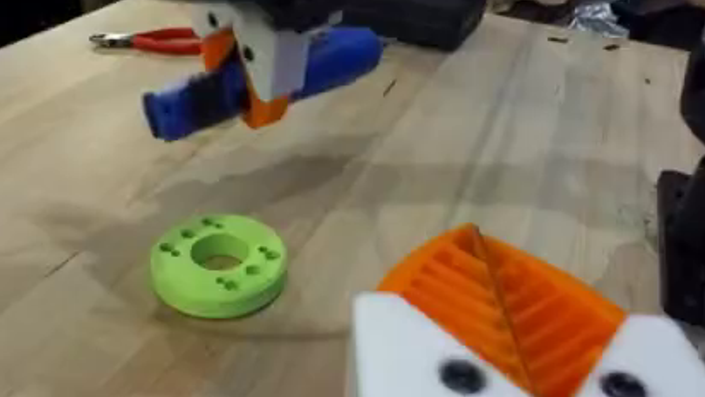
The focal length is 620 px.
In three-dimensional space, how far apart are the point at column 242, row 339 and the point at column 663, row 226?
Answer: 34.3 centimetres.
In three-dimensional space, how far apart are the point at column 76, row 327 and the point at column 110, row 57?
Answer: 42.7 centimetres.
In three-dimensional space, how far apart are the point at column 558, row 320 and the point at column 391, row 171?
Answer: 41.6 centimetres.
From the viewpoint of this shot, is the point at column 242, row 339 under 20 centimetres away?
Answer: No.
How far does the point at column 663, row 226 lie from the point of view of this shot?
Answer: 50.3 centimetres.
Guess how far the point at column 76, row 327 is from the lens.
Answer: 36.5 centimetres.
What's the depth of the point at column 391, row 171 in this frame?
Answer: 55.1 centimetres.
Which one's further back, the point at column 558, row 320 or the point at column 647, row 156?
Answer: The point at column 647, row 156.
